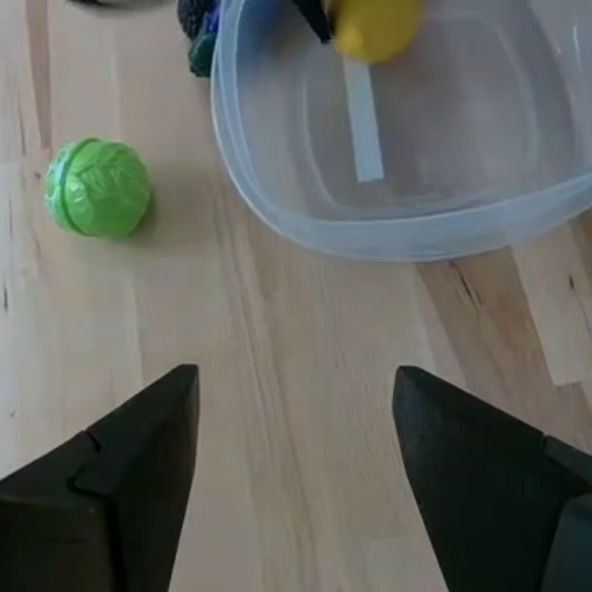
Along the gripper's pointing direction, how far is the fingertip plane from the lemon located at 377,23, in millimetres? 180 mm
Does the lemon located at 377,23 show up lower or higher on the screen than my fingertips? higher
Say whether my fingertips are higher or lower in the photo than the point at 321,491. higher
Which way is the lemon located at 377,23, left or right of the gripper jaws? right
